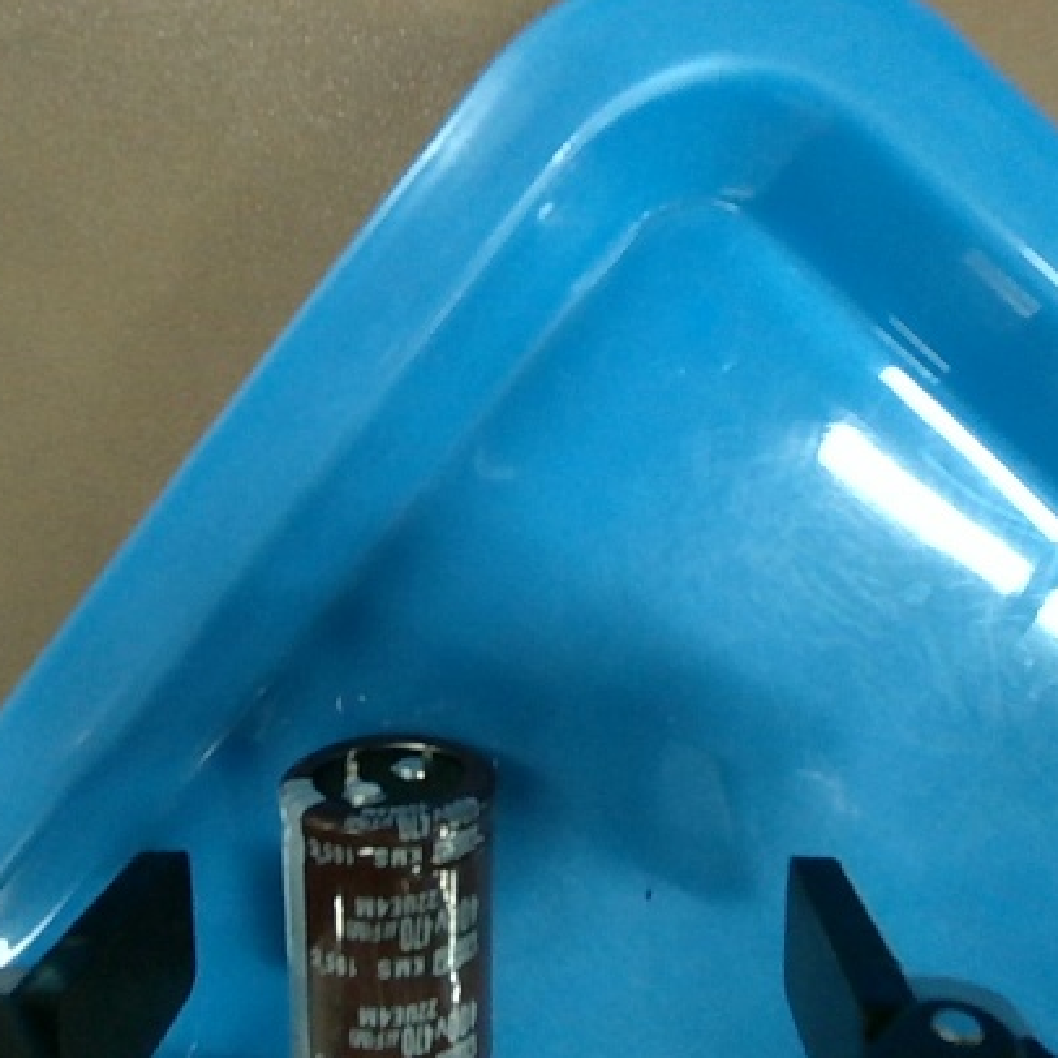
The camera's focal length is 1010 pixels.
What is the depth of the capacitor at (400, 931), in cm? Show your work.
Physical size: about 2.7 cm
Edges: (287, 931), (488, 931)
Size in the image = 488 - 287 = 201 px
Depth = focal length * physical size / size in the image = 1010 * 2.7 / 201 = 13.6 cm
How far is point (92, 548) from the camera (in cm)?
15.3
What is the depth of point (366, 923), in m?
0.131
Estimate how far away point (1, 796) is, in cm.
12.7
